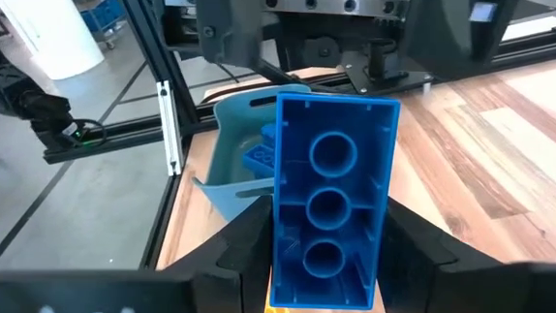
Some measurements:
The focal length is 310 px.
For pixel 38,278 and the small blue studded plastic brick at 329,211, which is farther from the camera?
a) pixel 38,278
b) the small blue studded plastic brick at 329,211
Answer:
b)
What is the distance between the camera and pixel 158,236?
a) 59.7 cm
b) 16.8 cm
c) 39.1 cm
d) 25.7 cm
Answer:
c)
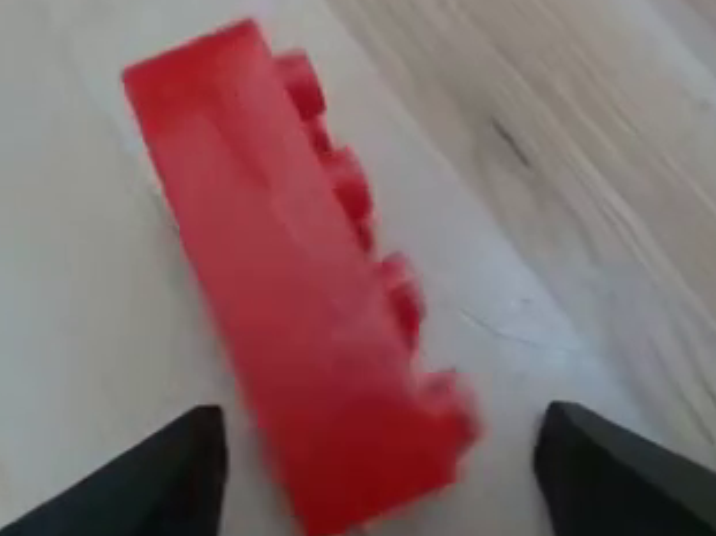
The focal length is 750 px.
For pixel 404,102 and pixel 219,258, which is farther from the camera?
a) pixel 404,102
b) pixel 219,258
Answer:
a)
What is the distance between the camera and pixel 88,300?
a) 7.0 cm
b) 19.2 cm
c) 11.6 cm
Answer:
c)
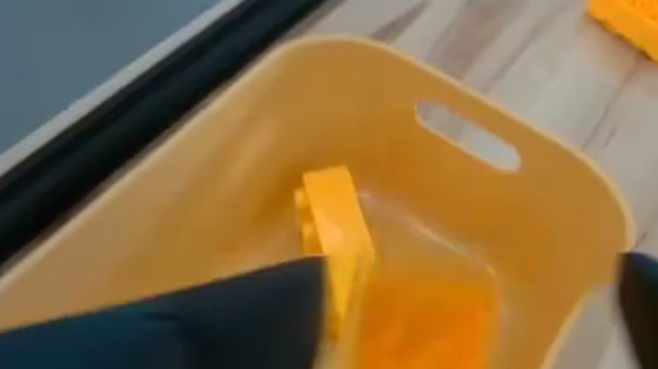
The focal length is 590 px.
For pixel 294,337 and the orange block at 332,218, which is farther from the camera?
a) the orange block at 332,218
b) pixel 294,337
Answer:
a)
What is the distance between the camera and pixel 127,231?
a) 12.9 cm
b) 19.2 cm
Answer:
b)
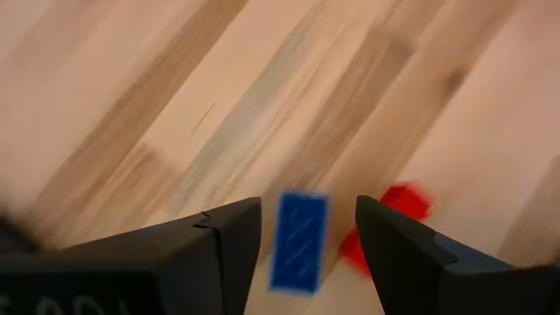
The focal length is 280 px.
For the blue block at 298,241 and pixel 95,120, which is farther from the camera?
a) pixel 95,120
b) the blue block at 298,241
Answer:
a)
What is the distance between the camera and pixel 135,122?
a) 5.9 cm
b) 9.2 cm
c) 14.4 cm
d) 22.4 cm
Answer:
d)
